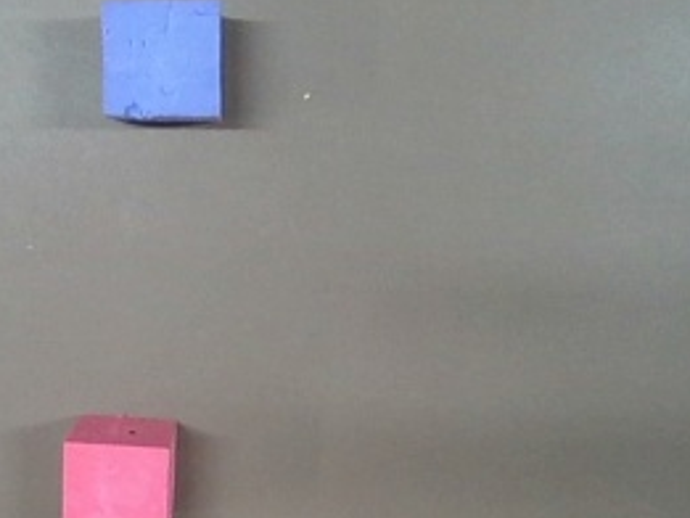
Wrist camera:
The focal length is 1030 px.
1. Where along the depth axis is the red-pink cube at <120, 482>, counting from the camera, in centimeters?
55.4 cm
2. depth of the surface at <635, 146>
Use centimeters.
62.7 cm
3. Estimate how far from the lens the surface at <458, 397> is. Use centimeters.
63.0 cm
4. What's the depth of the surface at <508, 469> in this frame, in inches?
25.1 in
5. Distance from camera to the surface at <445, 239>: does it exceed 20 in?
yep
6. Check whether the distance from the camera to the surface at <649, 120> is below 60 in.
yep
